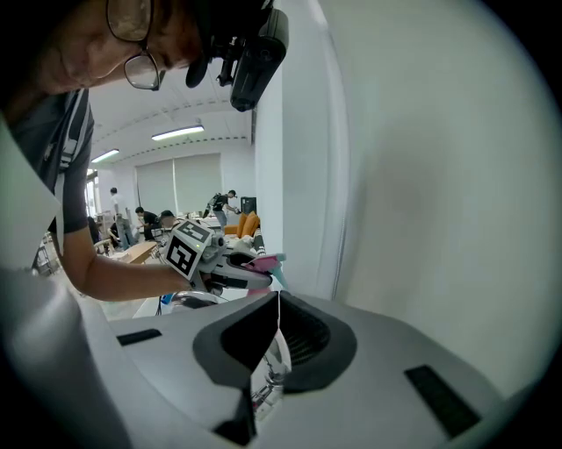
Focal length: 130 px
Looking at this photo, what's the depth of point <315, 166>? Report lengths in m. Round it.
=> ~0.34 meters
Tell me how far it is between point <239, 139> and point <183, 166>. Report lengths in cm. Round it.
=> ~181 centimeters
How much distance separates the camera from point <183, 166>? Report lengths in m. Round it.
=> ~3.15 meters
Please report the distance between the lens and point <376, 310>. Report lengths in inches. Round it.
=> ~10 inches
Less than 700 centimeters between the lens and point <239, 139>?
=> yes
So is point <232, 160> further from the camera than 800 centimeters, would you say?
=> no
